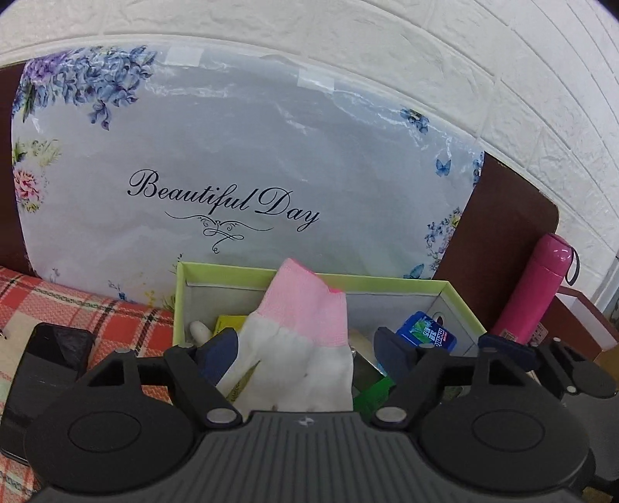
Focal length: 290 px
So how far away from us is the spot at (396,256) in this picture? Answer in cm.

28.8 cm

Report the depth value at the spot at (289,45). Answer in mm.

190 mm

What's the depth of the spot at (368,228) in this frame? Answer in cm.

26.6 cm

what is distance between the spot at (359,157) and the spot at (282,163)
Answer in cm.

6.5 cm

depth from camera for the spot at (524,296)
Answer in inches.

12.4 in

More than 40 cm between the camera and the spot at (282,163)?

no

